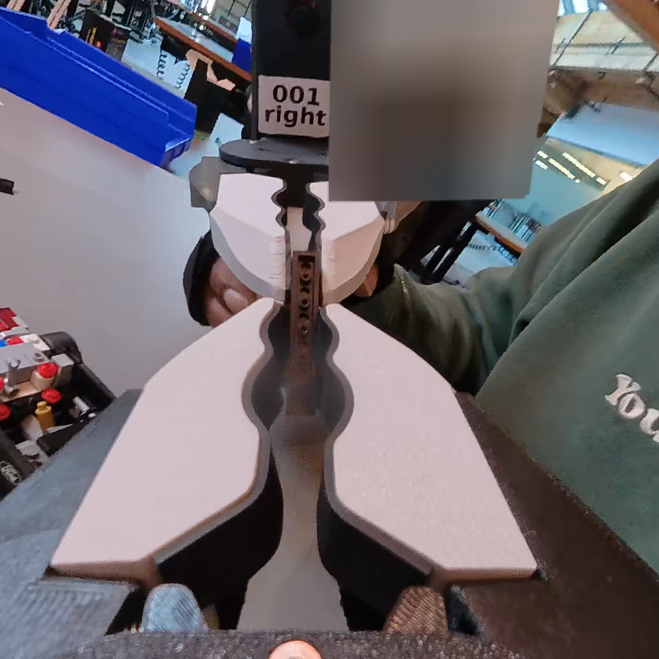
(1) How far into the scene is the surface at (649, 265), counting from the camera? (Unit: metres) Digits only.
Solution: 0.273
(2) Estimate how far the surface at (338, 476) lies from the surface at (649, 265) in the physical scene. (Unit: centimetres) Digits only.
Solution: 26.9
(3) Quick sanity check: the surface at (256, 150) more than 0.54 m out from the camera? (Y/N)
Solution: N
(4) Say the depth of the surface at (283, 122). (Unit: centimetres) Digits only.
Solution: 25.2
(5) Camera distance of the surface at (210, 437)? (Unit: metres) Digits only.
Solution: 0.081
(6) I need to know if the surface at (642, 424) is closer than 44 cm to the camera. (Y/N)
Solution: Y
